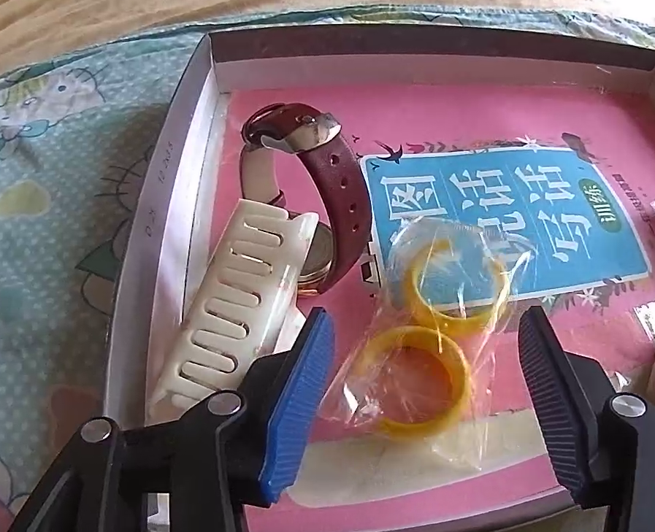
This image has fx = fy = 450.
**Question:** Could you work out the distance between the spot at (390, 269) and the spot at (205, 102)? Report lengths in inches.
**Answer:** 5 in

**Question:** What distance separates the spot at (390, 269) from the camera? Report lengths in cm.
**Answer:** 15 cm

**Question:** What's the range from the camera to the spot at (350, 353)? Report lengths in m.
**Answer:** 0.15 m

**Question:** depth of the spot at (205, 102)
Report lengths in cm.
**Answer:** 21 cm

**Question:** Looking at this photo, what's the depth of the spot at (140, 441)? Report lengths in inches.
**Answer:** 3 in

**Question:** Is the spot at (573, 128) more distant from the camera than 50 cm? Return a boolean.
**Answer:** false

